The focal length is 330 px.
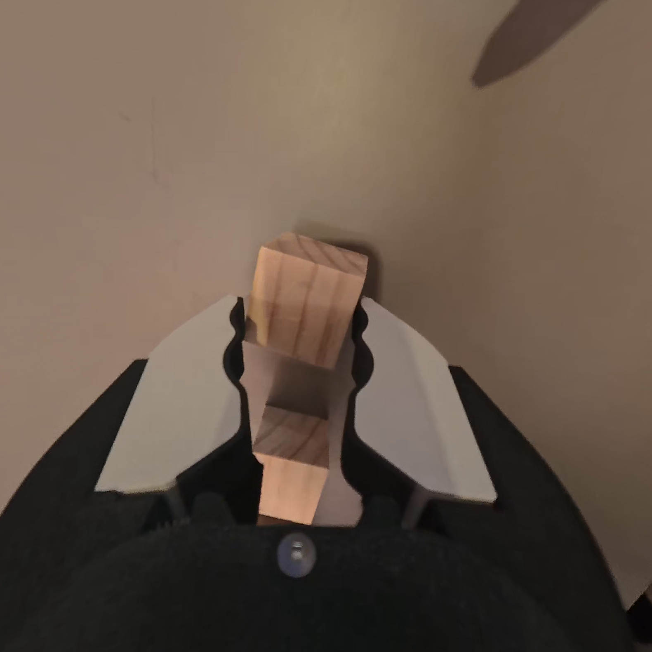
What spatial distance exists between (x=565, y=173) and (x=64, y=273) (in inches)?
9.40

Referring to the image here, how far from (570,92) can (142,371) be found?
18.4 centimetres

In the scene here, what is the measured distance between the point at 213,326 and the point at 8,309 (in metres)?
0.155

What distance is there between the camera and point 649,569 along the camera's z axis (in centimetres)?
23.6

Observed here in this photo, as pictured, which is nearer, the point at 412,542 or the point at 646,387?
the point at 412,542

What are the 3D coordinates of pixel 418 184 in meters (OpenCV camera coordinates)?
(0.039, -0.062, 0.149)

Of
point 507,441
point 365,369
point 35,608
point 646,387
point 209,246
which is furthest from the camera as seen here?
point 646,387

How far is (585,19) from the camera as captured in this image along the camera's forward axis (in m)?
0.129

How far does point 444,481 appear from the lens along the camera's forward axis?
66 mm

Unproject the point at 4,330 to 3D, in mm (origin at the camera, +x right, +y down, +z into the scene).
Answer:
(-183, 3, 173)

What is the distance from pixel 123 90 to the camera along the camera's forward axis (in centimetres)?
13.4

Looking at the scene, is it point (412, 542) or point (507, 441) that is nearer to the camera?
point (412, 542)

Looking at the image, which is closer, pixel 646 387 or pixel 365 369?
pixel 365 369

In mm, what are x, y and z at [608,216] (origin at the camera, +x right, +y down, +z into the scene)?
(121, -48, 155)

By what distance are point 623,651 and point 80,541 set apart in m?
0.079

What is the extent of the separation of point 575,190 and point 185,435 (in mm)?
177

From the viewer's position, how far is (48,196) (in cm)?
14.8

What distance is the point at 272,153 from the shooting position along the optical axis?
143 millimetres

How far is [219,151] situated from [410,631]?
0.163 m

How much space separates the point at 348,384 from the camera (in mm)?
186

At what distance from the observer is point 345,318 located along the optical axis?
121mm

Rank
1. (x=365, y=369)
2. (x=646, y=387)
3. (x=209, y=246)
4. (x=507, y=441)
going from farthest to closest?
(x=646, y=387) > (x=209, y=246) > (x=365, y=369) > (x=507, y=441)

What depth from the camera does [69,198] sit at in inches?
5.86
